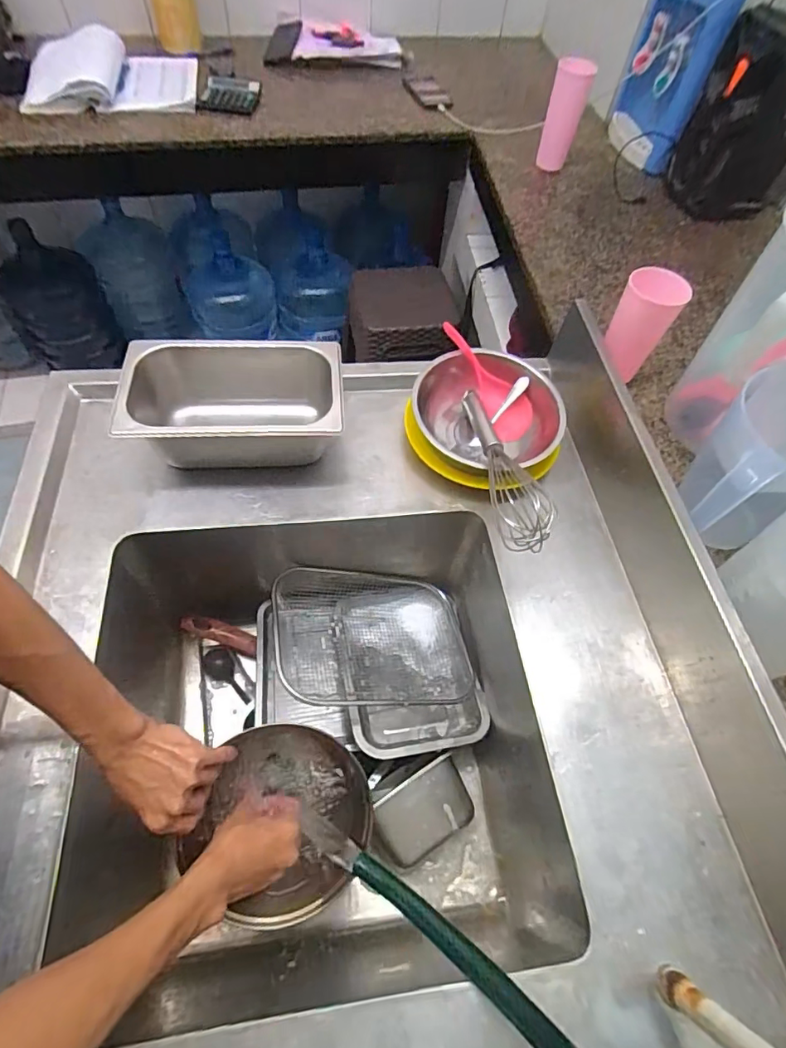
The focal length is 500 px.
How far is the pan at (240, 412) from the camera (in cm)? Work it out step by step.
Opposite edges: (113, 405), (343, 405)
Physical span across the line of sight ≈ 29.7 cm
Span in the image = 343 - 113 = 230 px
Depth = focal length * physical span / span in the image = 500 * 29.7 / 230 = 64.6 cm
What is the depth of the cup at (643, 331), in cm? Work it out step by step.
Opposite edges: (684, 278), (616, 370)
Physical span across the line of sight ≈ 16.3 cm
Span in the image = sqrt((684 - 616)^2 + (370 - 278)^2) = 114 px
Depth = focal length * physical span / span in the image = 500 * 16.3 / 114 = 71.5 cm
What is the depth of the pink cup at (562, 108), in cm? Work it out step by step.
Opposite edges: (581, 58), (543, 172)
Physical span across the line of sight ≈ 25.5 cm
Span in the image = sqrt((581 - 543)^2 + (172 - 58)^2) = 120 px
Depth = focal length * physical span / span in the image = 500 * 25.5 / 120 = 106.2 cm
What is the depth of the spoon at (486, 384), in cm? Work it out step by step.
Opposite edges: (447, 321), (509, 443)
Physical span across the line of sight ≈ 19.3 cm
Span in the image = sqrt((509 - 447)^2 + (443 - 321)^2) = 137 px
Depth = focal length * physical span / span in the image = 500 * 19.3 / 137 = 70.4 cm
